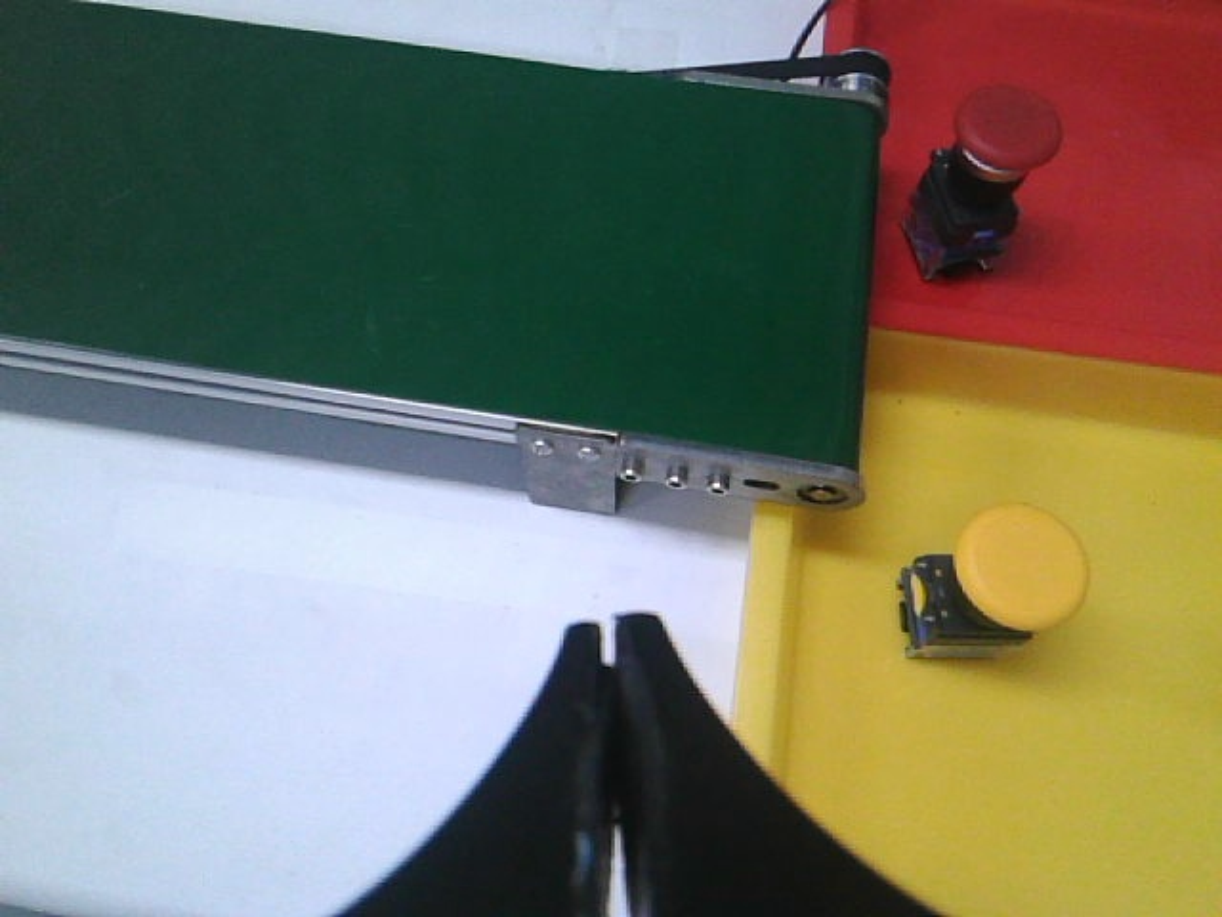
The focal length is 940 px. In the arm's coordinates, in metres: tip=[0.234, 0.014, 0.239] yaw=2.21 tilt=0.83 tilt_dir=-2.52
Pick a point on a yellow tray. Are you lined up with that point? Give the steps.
Yellow tray: pixel (1037, 782)
Going straight down, the gripper lands at: (621, 838)
Gap right in the image ≈ 0.142 m
Gap up in the image ≈ 0.017 m
Image right, in the arm's axes = (cos(yaw), sin(yaw)) = (cos(2.21), sin(2.21)) = (-0.597, 0.803)
Image up, in the arm's axes = (-sin(yaw), cos(yaw)) = (-0.803, -0.597)
Move = gap right × image right + gap up × image up = 0.142 × (-0.597, 0.803) + 0.017 × (-0.803, -0.597) = (-0.098, 0.104) m
Goal = tip + move = (0.234, 0.014) + (-0.098, 0.104) = (0.136, 0.118) m
Length of the move = √((-0.098)² + 0.104²) = 0.143 m
Lined up (within 0.02 m)? 0.143 ≥ 0.02, so no
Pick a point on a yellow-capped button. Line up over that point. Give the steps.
Yellow-capped button: pixel (1020, 562)
Going straight down, the gripper lands at: (621, 838)
Gap right in the image ≈ 0.117 m
Gap up in the image ≈ 0.067 m
Image right, in the arm's axes = (cos(yaw), sin(yaw)) = (cos(2.21), sin(2.21)) = (-0.597, 0.803)
Image up, in the arm's axes = (-sin(yaw), cos(yaw)) = (-0.803, -0.597)
Move = gap right × image right + gap up × image up = 0.117 × (-0.597, 0.803) + 0.067 × (-0.803, -0.597) = (-0.124, 0.054) m
Goal = tip + move = (0.234, 0.014) + (-0.124, 0.054) = (0.110, 0.068) m
Length of the move = √((-0.124)² + 0.054²) = 0.135 m
Lined up to begin with (within 0.02 m)? 0.135 ≥ 0.02, so no
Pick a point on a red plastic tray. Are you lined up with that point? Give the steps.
Red plastic tray: pixel (1110, 272)
Going straight down, the gripper lands at: (621, 838)
Gap right in the image ≈ 0.213 m
Gap up in the image ≈ 0.220 m
Image right, in the arm's axes = (cos(yaw), sin(yaw)) = (cos(2.21), sin(2.21)) = (-0.597, 0.803)
Image up, in the arm's axes = (-sin(yaw), cos(yaw)) = (-0.803, -0.597)
Move = gap right × image right + gap up × image up = 0.213 × (-0.597, 0.803) + 0.220 × (-0.803, -0.597) = (-0.304, 0.040) m
Goal = tip + move = (0.234, 0.014) + (-0.304, 0.040) = (-0.070, 0.054) m
Length of the move = √((-0.304)² + 0.040²) = 0.307 m
Lined up (within 0.02 m)? 0.307 ≥ 0.02, so no
